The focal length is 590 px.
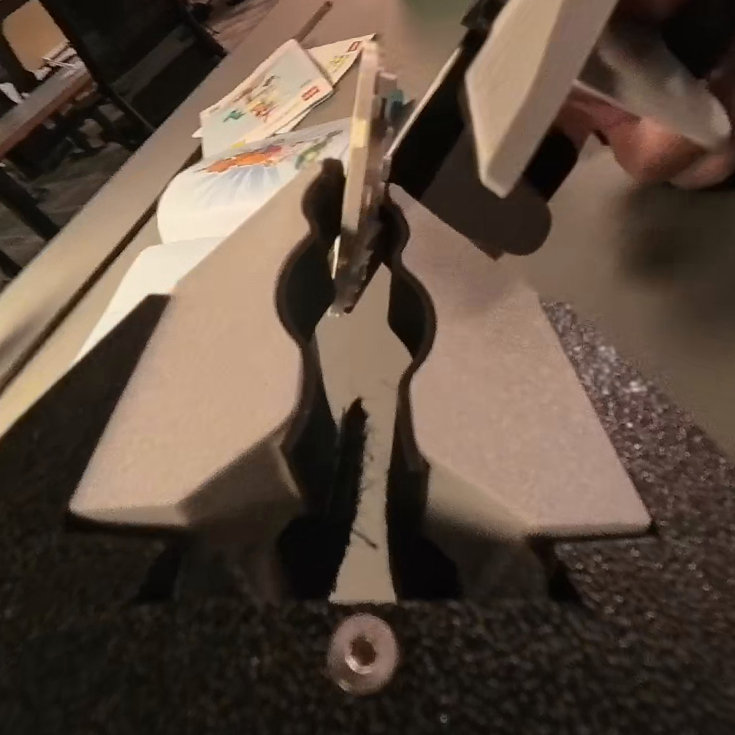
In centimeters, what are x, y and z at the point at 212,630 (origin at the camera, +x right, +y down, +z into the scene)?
(-1.4, 2.2, 5.7)

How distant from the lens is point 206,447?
2.94 inches

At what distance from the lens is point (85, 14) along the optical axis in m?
1.70

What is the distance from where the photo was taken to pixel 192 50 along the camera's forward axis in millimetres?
2038

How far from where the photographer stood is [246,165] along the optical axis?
0.37 m

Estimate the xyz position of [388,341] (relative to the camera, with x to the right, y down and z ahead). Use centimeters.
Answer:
(0.8, -1.4, 24.4)

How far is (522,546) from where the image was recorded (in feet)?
0.22

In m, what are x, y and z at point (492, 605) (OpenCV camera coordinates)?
(0.011, 0.020, 0.059)

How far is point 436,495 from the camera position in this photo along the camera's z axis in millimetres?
75

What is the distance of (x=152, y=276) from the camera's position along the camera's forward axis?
37.4 centimetres

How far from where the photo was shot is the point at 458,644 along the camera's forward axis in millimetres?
57

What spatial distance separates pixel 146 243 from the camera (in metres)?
0.44
